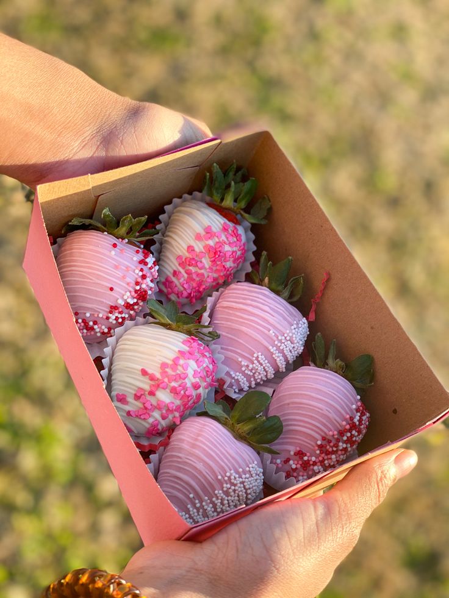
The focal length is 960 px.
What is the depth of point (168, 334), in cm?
46.9
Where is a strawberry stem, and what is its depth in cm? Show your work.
Position in the image: (115, 226)
Opposite edges: (69, 222), (157, 231)
Size in the image = √((157 − 69)² + (231 − 222)²) = 88 px
Actual size ≈ 4.5 cm
Depth = focal length × actual size / size in the image = 960 × 4.5 / 88 = 49.1 cm
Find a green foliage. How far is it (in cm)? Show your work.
Position in the image: (247, 420)
Opposite edges: (204, 401), (279, 435)
Size in the image = √((279 − 204)² + (435 − 401)²) = 82 px
Actual size ≈ 3.9 cm
Depth = focal length × actual size / size in the image = 960 × 3.9 / 82 = 45.7 cm
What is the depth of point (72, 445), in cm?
63.3
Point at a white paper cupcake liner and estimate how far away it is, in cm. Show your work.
Position in the image: (107, 382)
Opposite edges: (114, 334), (166, 433)
Size in the image = √((166 − 114)² + (433 − 334)²) = 112 px
Actual size ≈ 5.5 cm
Depth = focal length × actual size / size in the image = 960 × 5.5 / 112 = 47.1 cm
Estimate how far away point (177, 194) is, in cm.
51.0
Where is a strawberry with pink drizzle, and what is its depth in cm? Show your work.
Position in the image: (321, 413)
Opposite edges: (294, 478), (334, 341)
Size in the image = √((334 − 294)² + (478 − 341)²) = 143 px
Actual size ≈ 6.9 cm
Depth = focal length × actual size / size in the image = 960 × 6.9 / 143 = 46.3 cm
